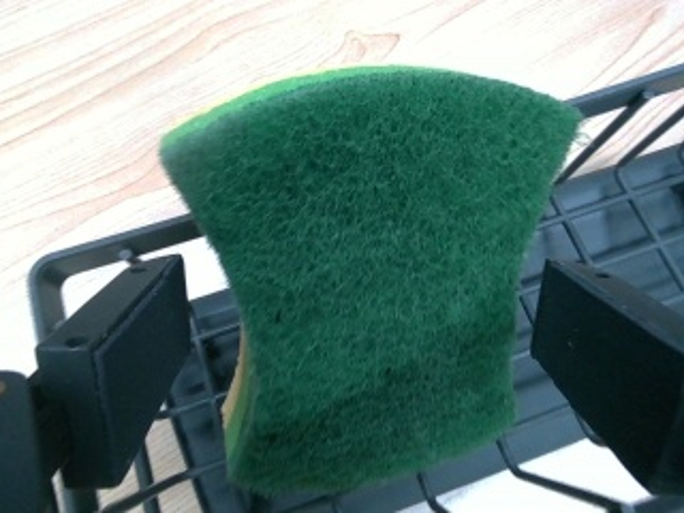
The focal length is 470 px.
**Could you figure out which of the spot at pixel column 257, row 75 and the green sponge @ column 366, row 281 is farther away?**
The spot at pixel column 257, row 75 sits farther back.

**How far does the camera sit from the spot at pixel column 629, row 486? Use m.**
0.186 metres or so.

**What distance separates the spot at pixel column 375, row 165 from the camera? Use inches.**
The depth is 3.2 inches.

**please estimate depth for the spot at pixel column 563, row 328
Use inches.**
3.5 inches.

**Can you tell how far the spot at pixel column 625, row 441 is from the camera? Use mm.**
I'd estimate 75 millimetres.

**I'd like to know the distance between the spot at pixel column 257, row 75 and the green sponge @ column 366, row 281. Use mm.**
My estimate is 185 millimetres.

